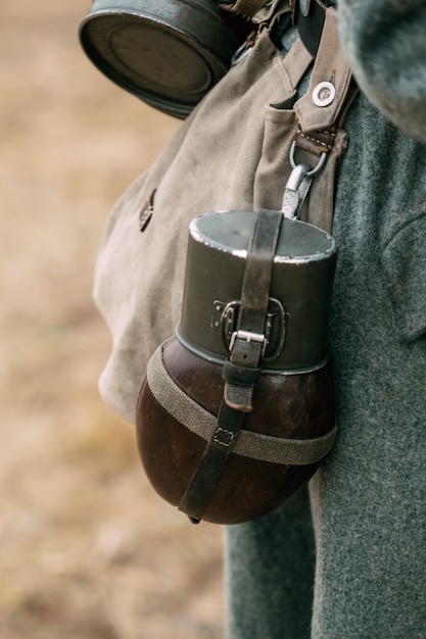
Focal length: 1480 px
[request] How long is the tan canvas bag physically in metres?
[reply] 0.327
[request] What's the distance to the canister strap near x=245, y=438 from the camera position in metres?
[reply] 0.986
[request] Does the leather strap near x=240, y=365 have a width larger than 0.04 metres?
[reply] No
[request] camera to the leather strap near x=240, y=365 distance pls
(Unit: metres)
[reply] 0.961
